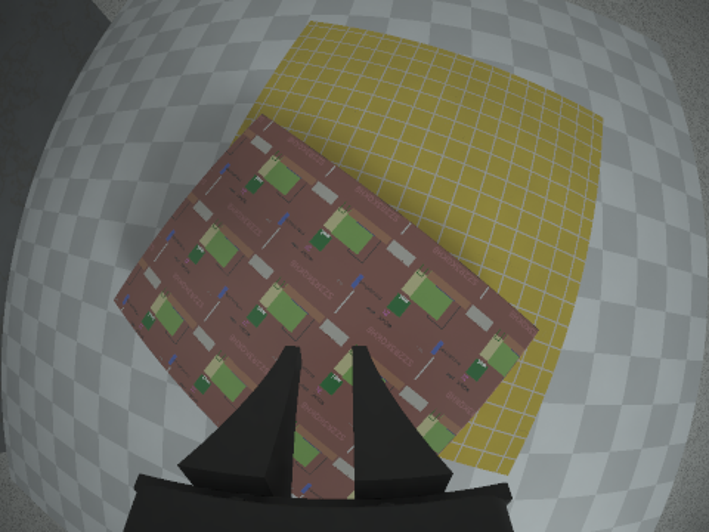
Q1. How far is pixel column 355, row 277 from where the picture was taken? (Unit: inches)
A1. I'd estimate 7.3 inches.

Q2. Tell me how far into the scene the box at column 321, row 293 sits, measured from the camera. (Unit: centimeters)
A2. Somewhere near 18.5 centimeters.

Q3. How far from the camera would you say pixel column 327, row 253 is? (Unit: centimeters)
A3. It's about 18.9 centimeters away.

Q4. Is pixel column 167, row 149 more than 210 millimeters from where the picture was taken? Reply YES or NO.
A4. YES

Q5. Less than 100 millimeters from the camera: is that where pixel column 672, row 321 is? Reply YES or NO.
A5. NO

